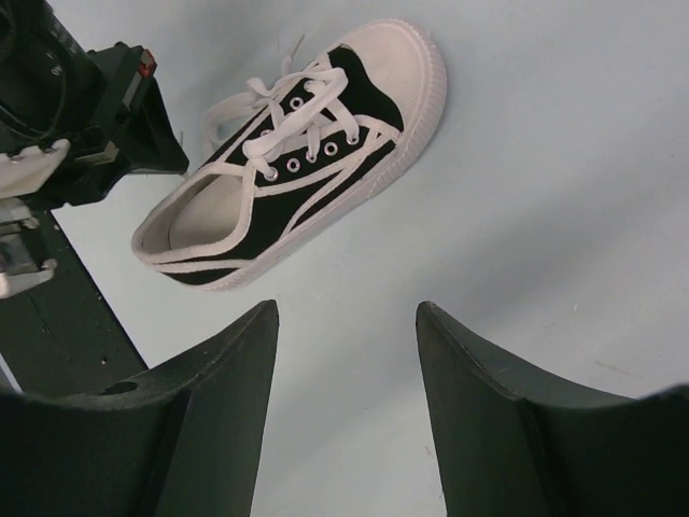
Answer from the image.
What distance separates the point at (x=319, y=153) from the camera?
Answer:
272 millimetres.
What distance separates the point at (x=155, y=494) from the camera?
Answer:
64 millimetres.
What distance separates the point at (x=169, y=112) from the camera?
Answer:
354 millimetres.
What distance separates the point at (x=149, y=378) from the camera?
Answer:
81 millimetres.
